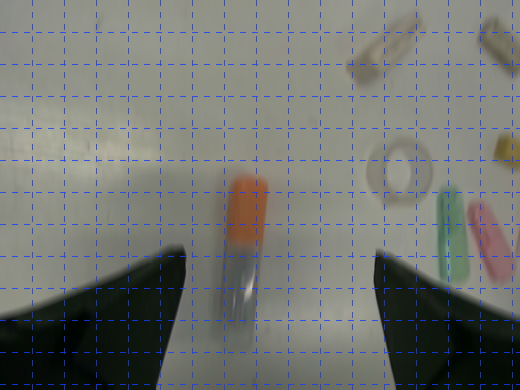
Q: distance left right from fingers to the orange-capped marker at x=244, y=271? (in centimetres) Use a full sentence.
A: The sideways correction needed to align the end effector with the orange-capped marker at x=244, y=271 is 2.7 centimeters to the left.
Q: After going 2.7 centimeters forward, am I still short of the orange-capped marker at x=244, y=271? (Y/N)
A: Y
